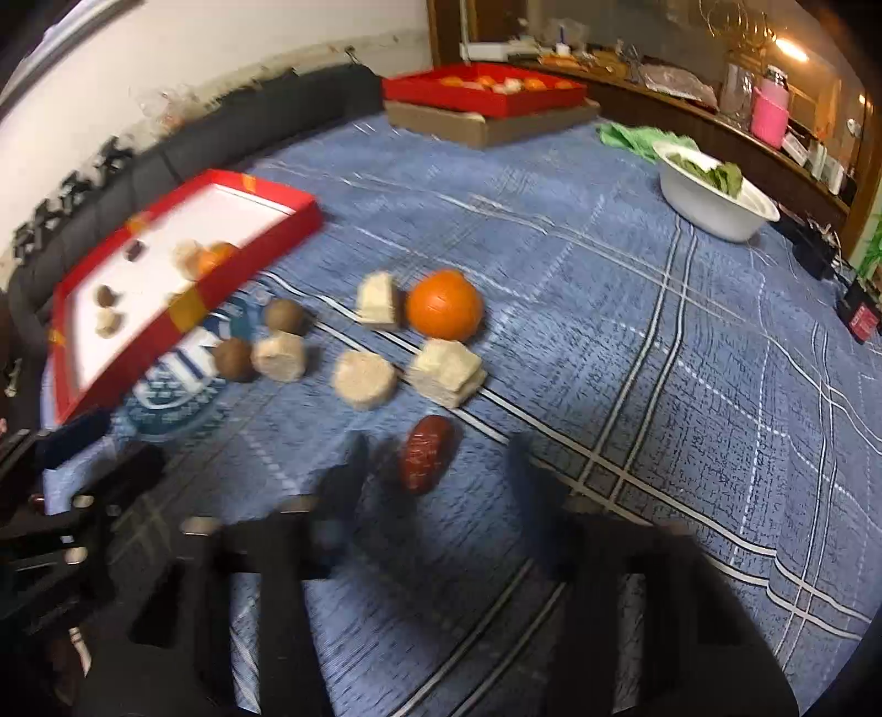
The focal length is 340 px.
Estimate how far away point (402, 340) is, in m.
0.169
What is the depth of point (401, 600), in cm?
9.8
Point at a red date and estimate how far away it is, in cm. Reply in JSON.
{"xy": [426, 451], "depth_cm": 12.0}
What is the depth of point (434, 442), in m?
0.122
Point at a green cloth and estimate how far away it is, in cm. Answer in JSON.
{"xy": [633, 138], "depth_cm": 34.0}
